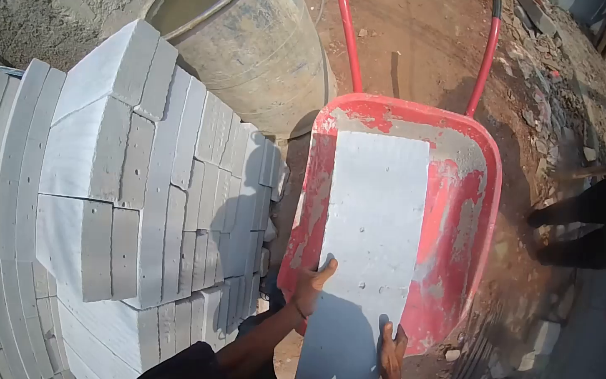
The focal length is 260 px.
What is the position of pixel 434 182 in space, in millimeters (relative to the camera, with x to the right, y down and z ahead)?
(471, -24, 830)

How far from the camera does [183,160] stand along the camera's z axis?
593mm

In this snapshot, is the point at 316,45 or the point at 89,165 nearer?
the point at 89,165

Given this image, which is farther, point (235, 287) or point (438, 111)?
point (235, 287)

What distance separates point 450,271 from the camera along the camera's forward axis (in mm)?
760

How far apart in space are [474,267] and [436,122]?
0.472 meters

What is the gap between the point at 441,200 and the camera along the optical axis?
0.831 metres

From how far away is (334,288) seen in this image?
49.2 cm

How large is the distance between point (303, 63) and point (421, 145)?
1.957 ft

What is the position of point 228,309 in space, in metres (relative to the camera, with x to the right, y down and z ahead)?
(-0.276, 0.460, 0.870)

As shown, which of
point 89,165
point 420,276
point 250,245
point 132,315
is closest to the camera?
point 89,165

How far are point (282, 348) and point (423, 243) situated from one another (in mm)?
894

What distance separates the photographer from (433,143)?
2.545 feet

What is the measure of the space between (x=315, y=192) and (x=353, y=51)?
0.478m

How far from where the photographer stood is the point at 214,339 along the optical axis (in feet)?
2.514

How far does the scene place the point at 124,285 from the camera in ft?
1.349

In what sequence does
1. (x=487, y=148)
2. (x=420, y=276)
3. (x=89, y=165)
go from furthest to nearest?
1. (x=420, y=276)
2. (x=487, y=148)
3. (x=89, y=165)

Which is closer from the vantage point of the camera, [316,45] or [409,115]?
[409,115]

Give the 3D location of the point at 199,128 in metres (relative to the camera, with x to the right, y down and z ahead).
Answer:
(-0.278, -0.166, 0.642)

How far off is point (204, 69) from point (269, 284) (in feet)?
3.324

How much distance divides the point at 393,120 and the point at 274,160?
0.597m

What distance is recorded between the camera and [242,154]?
0.912m

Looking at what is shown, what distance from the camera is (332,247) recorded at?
49.7 cm
